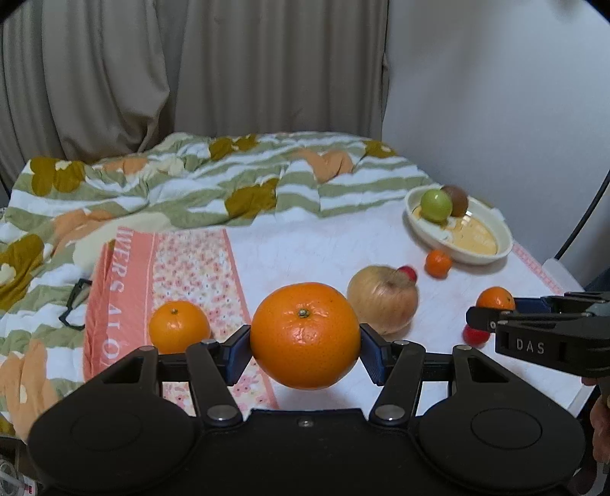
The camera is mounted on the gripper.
**Question:** How far away does the spot at (x=447, y=110) sit from the point where this was shot? Round it.
**Answer:** Around 95 centimetres

**Question:** Is the spot at (x=247, y=313) nearer the camera than the spot at (x=263, y=128), or is it the reverse?
**Answer:** The spot at (x=247, y=313)

**Question:** quick q: the spot at (x=389, y=63) under 54 centimetres from the cam?
**Answer:** No

**Question:** From where this photo was taken, how far away is the spot at (x=224, y=242)? Round it.
**Answer:** Around 39 centimetres

